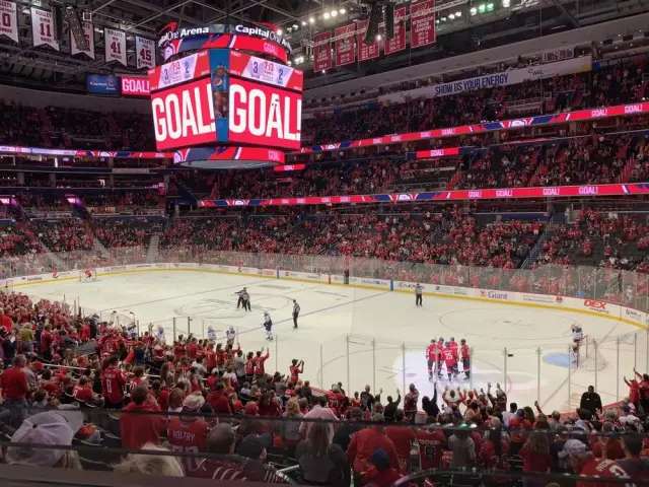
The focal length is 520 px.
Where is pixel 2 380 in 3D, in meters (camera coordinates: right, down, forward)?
(-4.13, 1.76, 6.73)

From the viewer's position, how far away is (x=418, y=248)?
31688mm

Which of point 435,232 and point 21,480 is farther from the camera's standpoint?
point 435,232

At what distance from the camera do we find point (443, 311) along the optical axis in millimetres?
22703

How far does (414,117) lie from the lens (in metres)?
41.0

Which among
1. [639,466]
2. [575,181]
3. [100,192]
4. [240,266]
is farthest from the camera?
[100,192]

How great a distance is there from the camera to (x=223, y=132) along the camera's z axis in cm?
1595

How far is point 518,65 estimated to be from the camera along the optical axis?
36.4 meters

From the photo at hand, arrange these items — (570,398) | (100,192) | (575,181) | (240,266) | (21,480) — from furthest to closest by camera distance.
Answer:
(100,192), (240,266), (575,181), (570,398), (21,480)

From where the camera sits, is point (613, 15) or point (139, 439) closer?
point (139, 439)

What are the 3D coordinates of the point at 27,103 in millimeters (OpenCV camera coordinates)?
(-28253, -13281, 49906)

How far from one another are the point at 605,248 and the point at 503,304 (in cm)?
551

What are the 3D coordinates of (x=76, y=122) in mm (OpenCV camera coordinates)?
(-24652, -12049, 52094)

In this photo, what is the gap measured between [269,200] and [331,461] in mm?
43498

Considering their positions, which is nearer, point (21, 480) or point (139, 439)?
point (21, 480)

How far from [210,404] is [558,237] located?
24102 mm

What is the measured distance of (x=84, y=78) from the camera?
5022 cm

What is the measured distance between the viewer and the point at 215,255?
3875 cm

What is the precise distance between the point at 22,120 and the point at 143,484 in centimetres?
5433

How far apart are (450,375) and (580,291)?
10.4 m

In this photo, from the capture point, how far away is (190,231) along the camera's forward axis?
47.2 m

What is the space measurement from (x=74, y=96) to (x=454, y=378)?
51.4 metres

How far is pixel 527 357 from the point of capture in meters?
15.1
